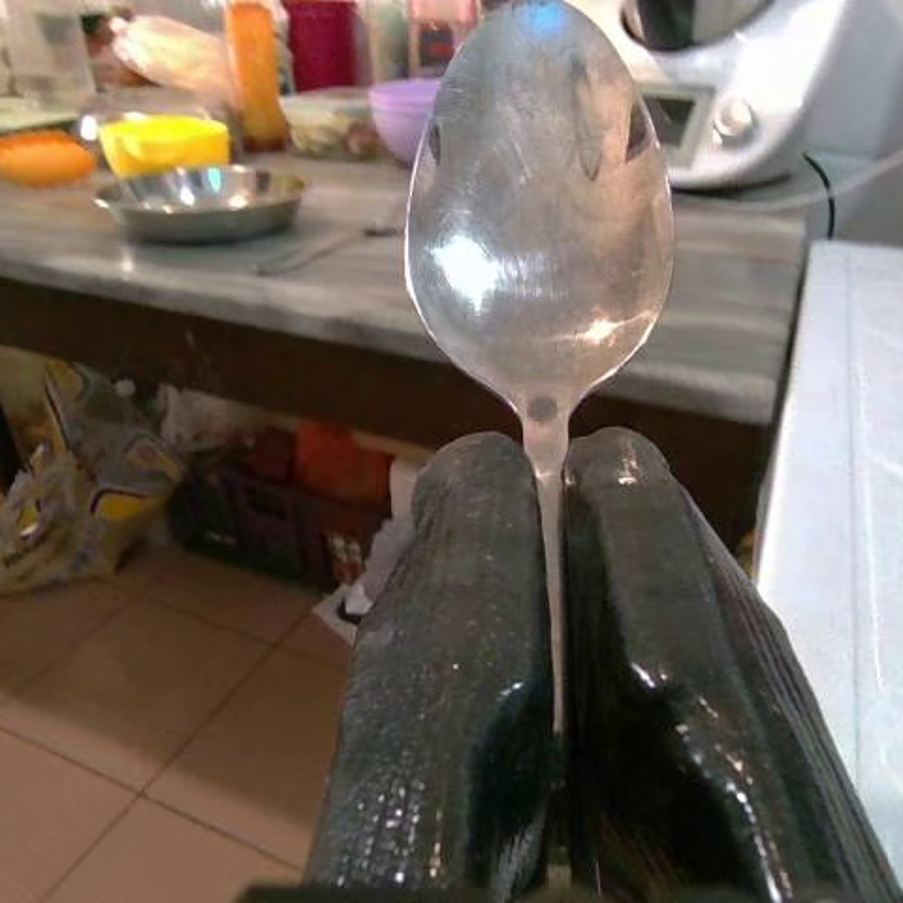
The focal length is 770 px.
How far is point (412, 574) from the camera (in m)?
0.067
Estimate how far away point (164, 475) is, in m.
1.238
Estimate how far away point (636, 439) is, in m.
0.100
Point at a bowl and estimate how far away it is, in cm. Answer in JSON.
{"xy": [247, 211], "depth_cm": 54.7}
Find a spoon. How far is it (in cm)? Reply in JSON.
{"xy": [540, 205], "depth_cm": 11.7}
